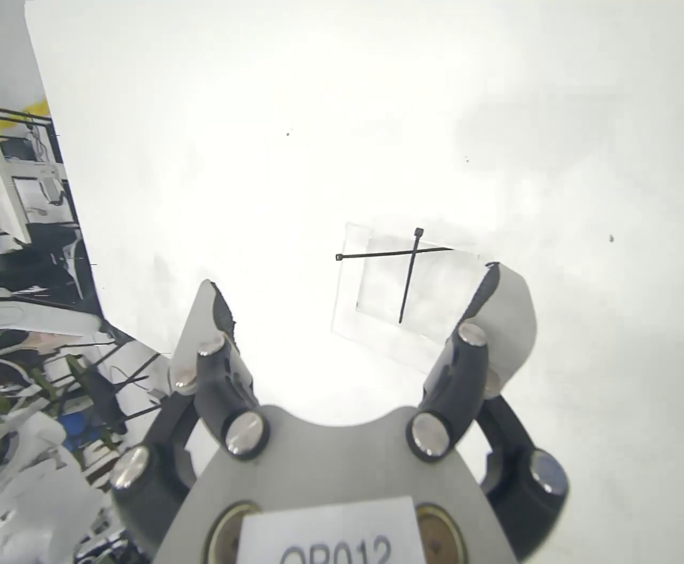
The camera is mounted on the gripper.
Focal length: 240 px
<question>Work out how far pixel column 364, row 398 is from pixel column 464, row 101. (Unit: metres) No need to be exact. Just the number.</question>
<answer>0.27</answer>
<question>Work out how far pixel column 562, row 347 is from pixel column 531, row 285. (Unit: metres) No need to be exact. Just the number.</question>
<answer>0.05</answer>
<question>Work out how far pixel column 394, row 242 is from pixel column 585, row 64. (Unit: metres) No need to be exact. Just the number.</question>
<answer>0.14</answer>
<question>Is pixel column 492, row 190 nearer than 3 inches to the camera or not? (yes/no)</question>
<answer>No.</answer>
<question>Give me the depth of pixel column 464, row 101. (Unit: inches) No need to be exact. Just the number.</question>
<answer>6</answer>
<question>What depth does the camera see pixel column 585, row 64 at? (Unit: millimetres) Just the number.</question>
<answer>121</answer>
